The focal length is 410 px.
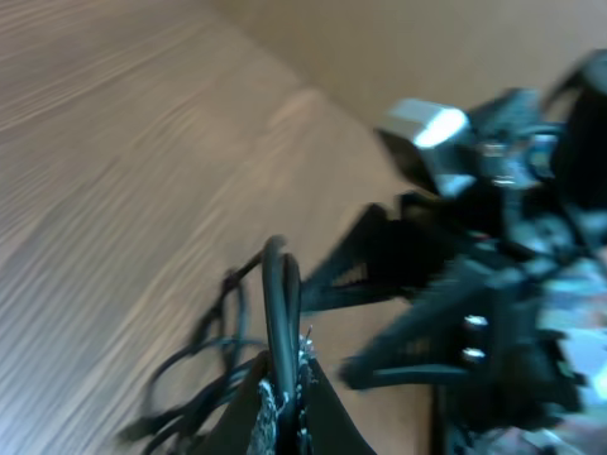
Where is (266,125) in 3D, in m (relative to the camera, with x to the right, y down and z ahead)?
(-0.064, -0.171, 0.692)

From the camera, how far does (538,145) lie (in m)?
0.21

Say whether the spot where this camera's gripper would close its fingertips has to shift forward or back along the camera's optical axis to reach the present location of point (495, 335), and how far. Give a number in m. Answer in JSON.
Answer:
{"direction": "forward", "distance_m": 0.097}

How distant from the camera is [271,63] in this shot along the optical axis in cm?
83.8

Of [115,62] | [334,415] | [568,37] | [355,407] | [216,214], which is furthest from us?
[568,37]

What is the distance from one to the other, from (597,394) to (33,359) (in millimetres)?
485

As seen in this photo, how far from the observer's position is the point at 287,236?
560mm

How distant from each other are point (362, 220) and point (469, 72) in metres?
0.68

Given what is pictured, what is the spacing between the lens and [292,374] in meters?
0.08

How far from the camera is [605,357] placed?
385 millimetres

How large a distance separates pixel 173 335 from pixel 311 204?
1.023 ft

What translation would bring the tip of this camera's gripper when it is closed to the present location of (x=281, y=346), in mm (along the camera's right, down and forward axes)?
(-1, -9, -10)

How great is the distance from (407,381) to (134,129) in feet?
1.51

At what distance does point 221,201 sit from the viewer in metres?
0.53

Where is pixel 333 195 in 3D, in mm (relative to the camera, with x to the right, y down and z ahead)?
(48, -53, 679)

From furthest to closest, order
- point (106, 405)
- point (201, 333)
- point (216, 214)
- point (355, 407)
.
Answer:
point (216, 214), point (355, 407), point (201, 333), point (106, 405)

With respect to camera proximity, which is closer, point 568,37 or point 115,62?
point 115,62

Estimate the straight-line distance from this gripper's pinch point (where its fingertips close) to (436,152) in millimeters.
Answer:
129

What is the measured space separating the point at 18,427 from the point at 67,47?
0.47 metres

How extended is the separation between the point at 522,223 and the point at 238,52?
2.333 feet

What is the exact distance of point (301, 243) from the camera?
56.6cm

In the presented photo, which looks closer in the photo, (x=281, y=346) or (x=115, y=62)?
(x=281, y=346)

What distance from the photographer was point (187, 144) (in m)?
0.56

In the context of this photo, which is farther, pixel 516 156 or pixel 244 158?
pixel 244 158

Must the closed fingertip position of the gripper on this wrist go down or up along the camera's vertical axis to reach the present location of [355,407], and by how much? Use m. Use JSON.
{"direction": "down", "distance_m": 0.167}

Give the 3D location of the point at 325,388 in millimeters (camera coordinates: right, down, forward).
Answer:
(4, 29, 74)

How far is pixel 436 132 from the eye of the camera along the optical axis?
0.18 m
